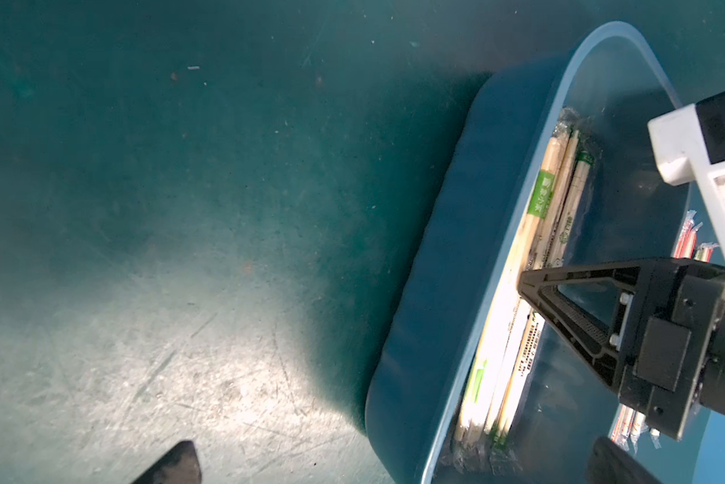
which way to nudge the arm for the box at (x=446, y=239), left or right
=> Hmm, right.
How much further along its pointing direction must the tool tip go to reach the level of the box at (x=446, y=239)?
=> 9.6 cm or so.
